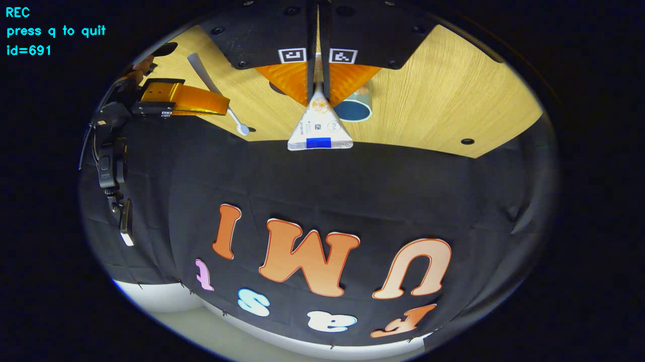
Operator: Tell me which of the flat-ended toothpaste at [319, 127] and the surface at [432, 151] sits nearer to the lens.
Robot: flat-ended toothpaste at [319, 127]
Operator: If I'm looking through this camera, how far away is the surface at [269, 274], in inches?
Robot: 21.6
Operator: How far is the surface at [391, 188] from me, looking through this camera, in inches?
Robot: 21.8
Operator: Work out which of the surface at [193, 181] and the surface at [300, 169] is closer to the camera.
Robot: surface at [300, 169]
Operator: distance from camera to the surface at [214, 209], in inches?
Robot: 27.1
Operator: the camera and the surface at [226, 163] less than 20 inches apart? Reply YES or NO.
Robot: NO
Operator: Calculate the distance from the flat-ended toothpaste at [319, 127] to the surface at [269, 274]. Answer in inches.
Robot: 28.1
